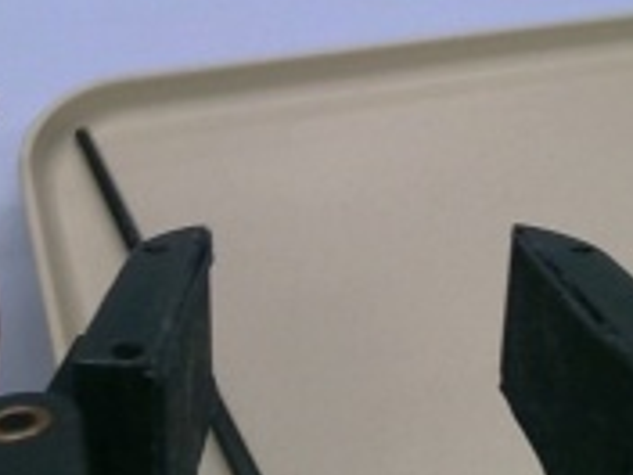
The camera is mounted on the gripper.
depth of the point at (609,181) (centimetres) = 24.8
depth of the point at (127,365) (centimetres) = 7.3
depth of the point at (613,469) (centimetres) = 7.9
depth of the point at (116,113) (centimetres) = 23.4
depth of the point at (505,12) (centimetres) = 31.1
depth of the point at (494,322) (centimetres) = 20.4
